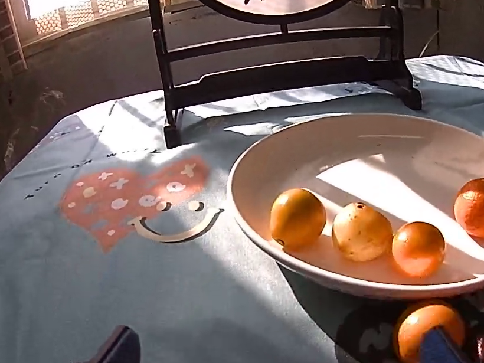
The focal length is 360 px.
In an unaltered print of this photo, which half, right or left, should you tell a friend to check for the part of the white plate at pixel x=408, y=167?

right

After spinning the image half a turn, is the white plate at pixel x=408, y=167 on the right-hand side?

no

